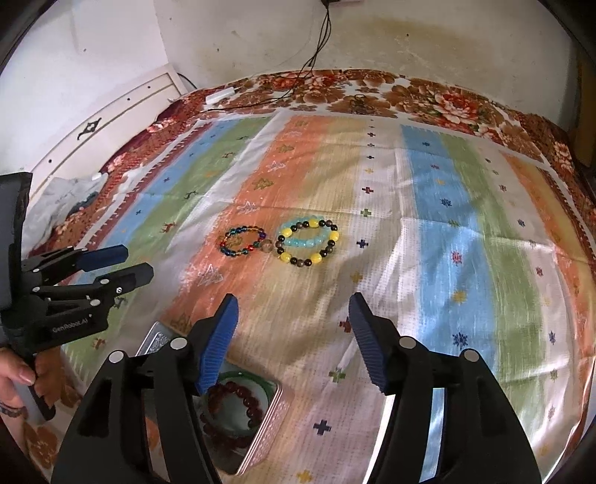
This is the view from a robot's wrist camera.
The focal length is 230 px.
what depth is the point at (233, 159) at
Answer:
I'd estimate 49.9 centimetres.
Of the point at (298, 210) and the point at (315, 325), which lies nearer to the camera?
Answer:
The closer one is the point at (315, 325).
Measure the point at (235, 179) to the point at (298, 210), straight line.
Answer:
I get 17.3 centimetres.
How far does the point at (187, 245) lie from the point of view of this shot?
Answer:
Roughly 34.0 centimetres from the viewpoint.
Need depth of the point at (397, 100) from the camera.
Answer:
About 63.2 centimetres.
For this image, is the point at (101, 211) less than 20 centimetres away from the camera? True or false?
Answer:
False
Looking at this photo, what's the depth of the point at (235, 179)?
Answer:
Close to 44.5 centimetres.
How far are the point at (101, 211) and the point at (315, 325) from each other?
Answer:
Roughly 64.7 centimetres in a straight line.
